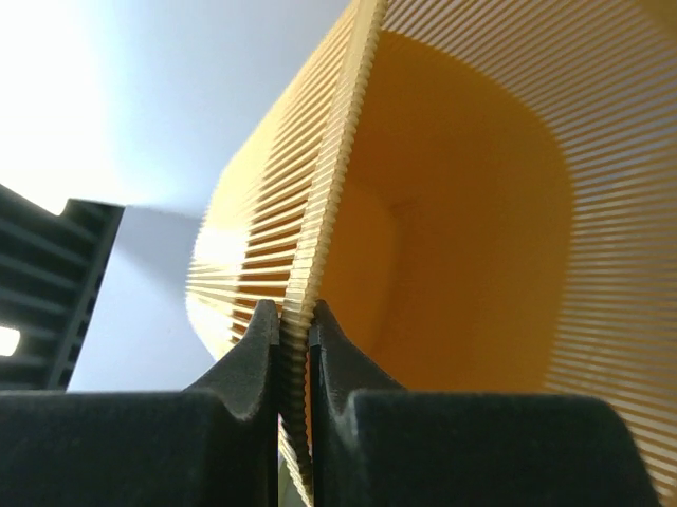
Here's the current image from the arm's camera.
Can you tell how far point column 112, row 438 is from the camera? 31mm
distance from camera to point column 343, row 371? 87mm
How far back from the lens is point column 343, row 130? 139mm
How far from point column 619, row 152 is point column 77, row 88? 785mm
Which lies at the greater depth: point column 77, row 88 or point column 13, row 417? point column 77, row 88
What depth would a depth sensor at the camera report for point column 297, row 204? 155mm
